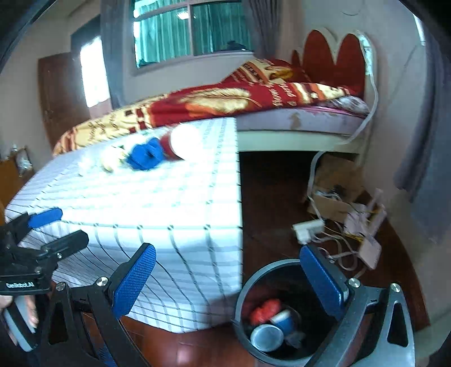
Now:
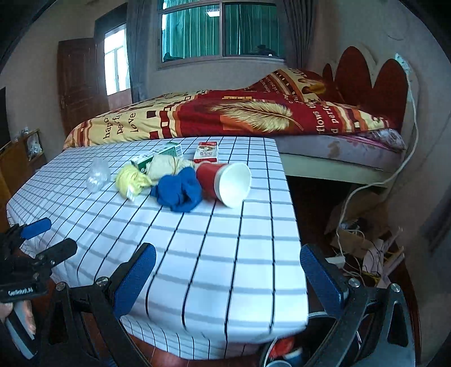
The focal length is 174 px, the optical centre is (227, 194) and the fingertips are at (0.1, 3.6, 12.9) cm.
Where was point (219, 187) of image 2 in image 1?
[172, 142]
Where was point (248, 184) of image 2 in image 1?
[199, 142]
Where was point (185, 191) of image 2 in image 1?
[150, 151]
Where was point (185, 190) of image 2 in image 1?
[149, 151]
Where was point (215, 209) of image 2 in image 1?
[172, 162]
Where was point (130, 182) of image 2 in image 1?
[112, 158]
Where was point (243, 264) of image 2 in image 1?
[187, 189]
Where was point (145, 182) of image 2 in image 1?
[123, 155]
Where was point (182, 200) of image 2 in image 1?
[148, 159]
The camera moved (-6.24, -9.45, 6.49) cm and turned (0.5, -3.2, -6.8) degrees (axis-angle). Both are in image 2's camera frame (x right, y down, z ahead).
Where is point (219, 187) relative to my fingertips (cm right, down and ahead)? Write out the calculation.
Same point in image 1: (172, 142)
Lens distortion: too large to triangulate
Depth ≈ 24.4 cm
Right of the camera = (x − centre x) × depth / focal length = (219 − 227) × 24.4 / 174 = -1.1 cm
Down from the camera = (y − centre y) × depth / focal length = (187 − 194) × 24.4 / 174 = -1.0 cm
From the fingertips = (right, down, depth) − fingertips = (-1.1, -1.0, 24.4) − (0.1, 3.6, 12.9) = (-1.2, -4.6, 11.5) cm
If I closed now, would that point be between the fingertips? no
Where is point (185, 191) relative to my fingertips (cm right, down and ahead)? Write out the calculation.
Same point in image 1: (150, 151)
Lens distortion: too large to triangulate
Depth ≈ 25.5 cm
Right of the camera ≈ -6.3 cm
Down from the camera ≈ -0.5 cm
From the fingertips = (right, down, depth) − fingertips = (-6.3, -0.5, 25.5) − (0.1, 3.6, 12.9) = (-6.4, -4.1, 12.6) cm
If I closed now, would that point be between the fingertips? no
